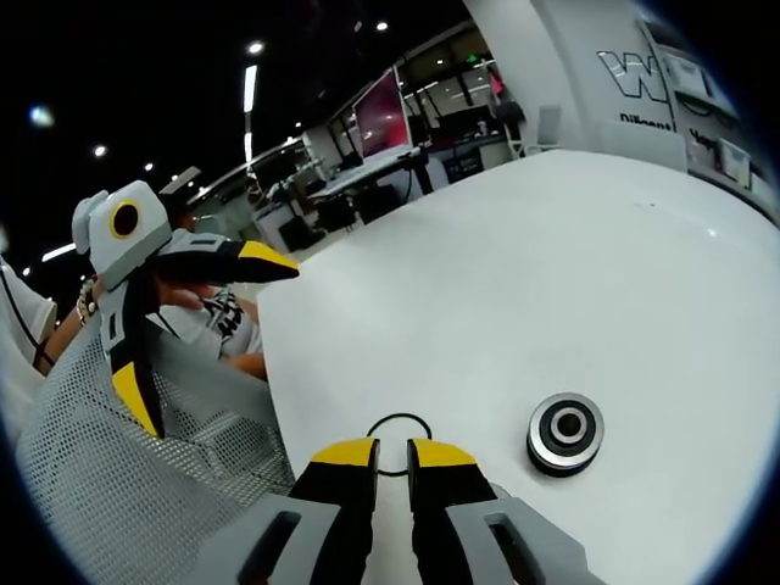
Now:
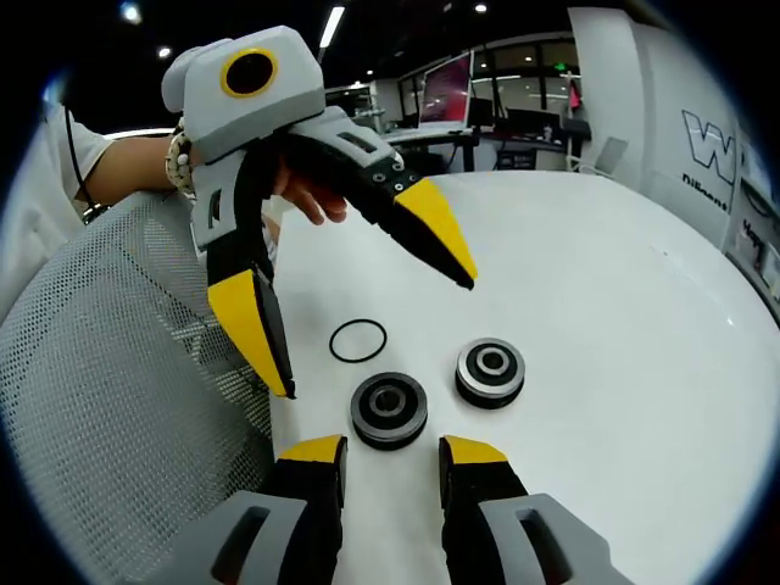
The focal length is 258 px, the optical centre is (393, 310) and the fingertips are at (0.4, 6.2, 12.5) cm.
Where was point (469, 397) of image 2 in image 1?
[550, 472]
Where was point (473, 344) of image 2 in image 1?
[544, 406]
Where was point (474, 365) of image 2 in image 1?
[549, 434]
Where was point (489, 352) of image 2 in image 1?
[564, 415]
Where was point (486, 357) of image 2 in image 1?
[561, 422]
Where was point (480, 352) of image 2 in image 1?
[554, 417]
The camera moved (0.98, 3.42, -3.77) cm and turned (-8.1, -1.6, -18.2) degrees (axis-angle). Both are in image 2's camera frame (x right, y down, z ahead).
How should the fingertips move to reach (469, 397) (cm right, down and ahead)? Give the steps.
Match in image 1: (550, 472)
Lens distortion: too large to triangulate
Depth by eye: about 13.8 cm
Right of the camera: about 4.4 cm
Down from the camera: about 5.0 cm
From the fingertips = (right, down, depth) - fingertips = (4.4, 5.0, 13.8) - (0.4, 6.2, 12.5) = (4.0, -1.2, 1.3) cm
Between the fingers? maybe
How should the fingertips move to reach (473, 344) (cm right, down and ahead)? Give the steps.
Match in image 1: (544, 406)
Lens distortion: too large to triangulate
Depth by eye: about 15.3 cm
Right of the camera: about 4.9 cm
Down from the camera: about 2.1 cm
From the fingertips = (right, down, depth) - fingertips = (4.9, 2.1, 15.3) - (0.4, 6.2, 12.5) = (4.5, -4.1, 2.8) cm
Between the fingers? no
